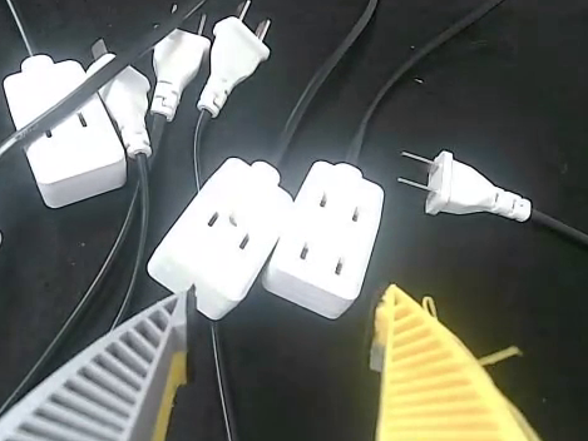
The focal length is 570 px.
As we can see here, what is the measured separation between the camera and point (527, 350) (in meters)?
0.211

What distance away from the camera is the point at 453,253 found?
0.733ft

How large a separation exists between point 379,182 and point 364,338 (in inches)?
2.56

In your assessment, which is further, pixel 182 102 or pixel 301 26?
pixel 301 26

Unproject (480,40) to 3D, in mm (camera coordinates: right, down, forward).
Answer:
(90, -87, 285)

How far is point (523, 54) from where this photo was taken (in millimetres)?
286

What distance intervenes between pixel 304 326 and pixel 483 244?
80mm

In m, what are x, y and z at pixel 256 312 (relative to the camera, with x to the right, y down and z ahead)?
(-0.013, 0.031, 0.195)

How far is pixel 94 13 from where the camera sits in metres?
0.242

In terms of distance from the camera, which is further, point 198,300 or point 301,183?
point 301,183

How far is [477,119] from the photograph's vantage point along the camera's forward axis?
0.259 metres

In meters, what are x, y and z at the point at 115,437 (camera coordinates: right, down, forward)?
(-0.026, 0.032, 0.084)

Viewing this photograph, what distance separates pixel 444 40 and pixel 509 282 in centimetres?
12.2

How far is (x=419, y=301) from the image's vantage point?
8.31 inches

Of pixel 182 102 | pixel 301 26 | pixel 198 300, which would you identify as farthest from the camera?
pixel 301 26

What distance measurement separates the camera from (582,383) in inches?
8.25

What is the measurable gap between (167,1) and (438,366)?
0.212 metres

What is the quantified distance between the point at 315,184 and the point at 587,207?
0.123 meters

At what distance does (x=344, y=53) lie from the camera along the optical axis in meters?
0.256

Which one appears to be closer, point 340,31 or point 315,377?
point 315,377

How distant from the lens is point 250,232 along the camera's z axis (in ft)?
0.597

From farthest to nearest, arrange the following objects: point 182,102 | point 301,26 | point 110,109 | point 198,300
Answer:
point 301,26, point 182,102, point 110,109, point 198,300

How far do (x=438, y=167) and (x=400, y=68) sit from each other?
0.058 m
